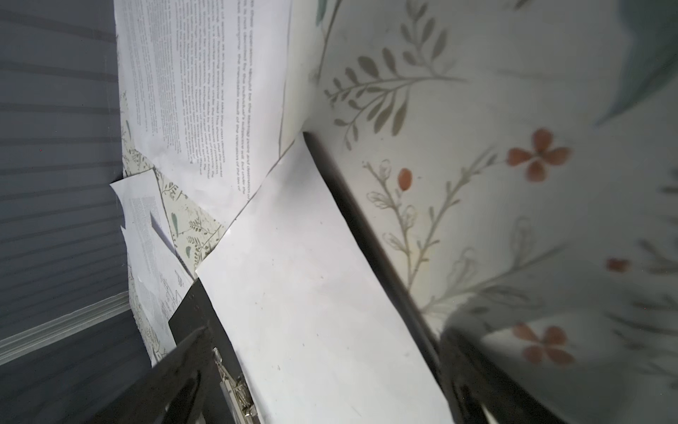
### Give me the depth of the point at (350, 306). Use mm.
125 millimetres

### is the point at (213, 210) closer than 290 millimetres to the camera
yes

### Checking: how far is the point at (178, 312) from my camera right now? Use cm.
36.9 centimetres

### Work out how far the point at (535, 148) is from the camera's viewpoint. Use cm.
6.6 centimetres

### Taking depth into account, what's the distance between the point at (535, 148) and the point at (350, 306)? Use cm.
9.9 centimetres

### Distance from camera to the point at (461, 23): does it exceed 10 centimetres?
no

